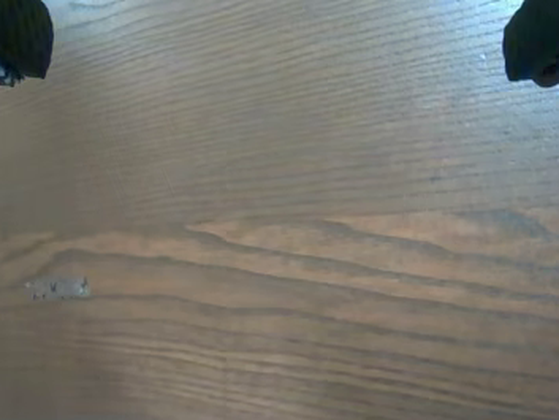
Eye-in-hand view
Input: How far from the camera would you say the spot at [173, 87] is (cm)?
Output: The depth is 34.9 centimeters.
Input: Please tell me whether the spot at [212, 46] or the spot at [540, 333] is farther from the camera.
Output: The spot at [212, 46] is deeper.
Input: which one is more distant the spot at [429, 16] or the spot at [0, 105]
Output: I think the spot at [0, 105].
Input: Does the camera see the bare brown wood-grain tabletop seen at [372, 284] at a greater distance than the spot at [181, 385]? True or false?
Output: False.
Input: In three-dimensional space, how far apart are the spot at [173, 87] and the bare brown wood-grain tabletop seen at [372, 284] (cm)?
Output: My estimate is 18.8 centimeters.
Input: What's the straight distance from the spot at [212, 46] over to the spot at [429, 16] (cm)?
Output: Roughly 13.7 centimeters in a straight line.
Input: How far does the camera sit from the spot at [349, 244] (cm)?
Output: The camera is 27.7 centimeters from the spot at [349, 244].
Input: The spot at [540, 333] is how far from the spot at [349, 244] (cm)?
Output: That's roughly 10.0 centimeters.
